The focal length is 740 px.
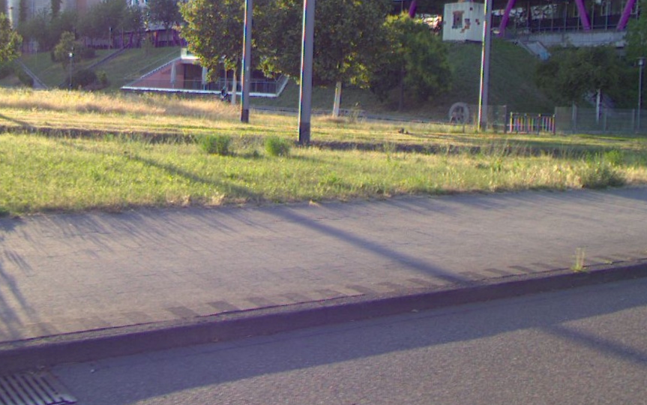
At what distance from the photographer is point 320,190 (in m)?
10.4

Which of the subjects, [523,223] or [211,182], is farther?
[211,182]

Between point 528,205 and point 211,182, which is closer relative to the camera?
point 211,182

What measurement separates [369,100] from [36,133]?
1537 inches

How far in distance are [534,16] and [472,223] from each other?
77.1 metres

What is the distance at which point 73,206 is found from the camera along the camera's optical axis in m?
7.88

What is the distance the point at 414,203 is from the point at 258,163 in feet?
12.2

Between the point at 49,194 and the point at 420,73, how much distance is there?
43.0m

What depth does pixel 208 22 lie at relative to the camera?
40284 millimetres

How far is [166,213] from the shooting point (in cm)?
809

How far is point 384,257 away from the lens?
716 cm

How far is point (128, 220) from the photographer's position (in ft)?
24.6

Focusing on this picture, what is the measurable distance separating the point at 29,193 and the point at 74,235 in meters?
1.53

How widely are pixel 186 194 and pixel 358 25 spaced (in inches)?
1149

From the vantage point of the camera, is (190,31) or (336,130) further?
(190,31)

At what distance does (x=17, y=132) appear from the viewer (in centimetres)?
1782

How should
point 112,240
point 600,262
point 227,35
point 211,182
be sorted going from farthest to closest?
point 227,35 > point 211,182 > point 600,262 > point 112,240

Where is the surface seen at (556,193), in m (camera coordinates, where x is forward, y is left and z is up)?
(12.46, -3.51, 0.18)

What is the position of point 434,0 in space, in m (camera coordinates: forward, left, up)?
(68.67, -9.84, 17.59)

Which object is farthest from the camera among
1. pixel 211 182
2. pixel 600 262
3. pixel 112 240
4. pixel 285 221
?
pixel 211 182

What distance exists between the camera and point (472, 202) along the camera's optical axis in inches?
424

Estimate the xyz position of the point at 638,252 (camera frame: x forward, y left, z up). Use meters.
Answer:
(8.45, -3.13, -0.45)

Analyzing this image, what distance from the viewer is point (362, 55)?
123ft
